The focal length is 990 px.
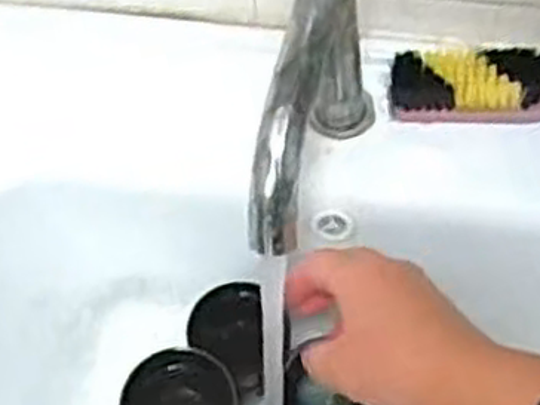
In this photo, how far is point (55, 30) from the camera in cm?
68.8

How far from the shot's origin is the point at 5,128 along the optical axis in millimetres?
660

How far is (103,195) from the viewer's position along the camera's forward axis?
64.9 centimetres

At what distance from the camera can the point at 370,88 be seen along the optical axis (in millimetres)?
600

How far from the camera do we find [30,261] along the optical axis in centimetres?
62.2

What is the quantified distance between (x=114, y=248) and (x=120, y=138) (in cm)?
7.7

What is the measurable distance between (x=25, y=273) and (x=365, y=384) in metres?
0.252

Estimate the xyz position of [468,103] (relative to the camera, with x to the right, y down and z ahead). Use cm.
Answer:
(11.6, -5.8, 57.7)

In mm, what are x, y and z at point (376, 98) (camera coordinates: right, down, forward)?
(65, -63, 600)

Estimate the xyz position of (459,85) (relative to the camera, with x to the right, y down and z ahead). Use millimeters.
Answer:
(111, -69, 574)

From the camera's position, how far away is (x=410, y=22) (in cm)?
59.7

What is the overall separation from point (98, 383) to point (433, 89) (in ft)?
0.912

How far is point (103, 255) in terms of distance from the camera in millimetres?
653

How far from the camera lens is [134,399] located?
0.521 m

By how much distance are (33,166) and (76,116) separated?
0.155 feet

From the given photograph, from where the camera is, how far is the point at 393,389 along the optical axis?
45.5 cm

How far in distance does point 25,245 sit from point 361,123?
221mm
